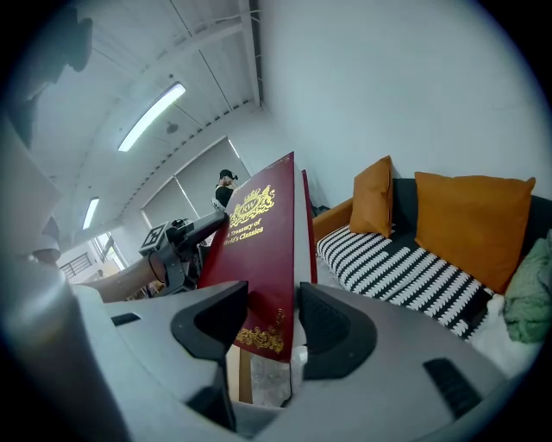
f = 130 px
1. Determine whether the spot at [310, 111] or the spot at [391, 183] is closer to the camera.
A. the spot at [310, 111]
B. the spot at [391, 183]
B
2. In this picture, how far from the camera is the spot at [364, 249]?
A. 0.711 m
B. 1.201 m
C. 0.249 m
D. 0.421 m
A
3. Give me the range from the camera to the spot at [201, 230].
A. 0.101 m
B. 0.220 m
B
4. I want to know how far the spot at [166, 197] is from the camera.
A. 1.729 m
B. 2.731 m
B
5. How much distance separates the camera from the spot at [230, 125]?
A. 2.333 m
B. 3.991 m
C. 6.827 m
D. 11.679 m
A
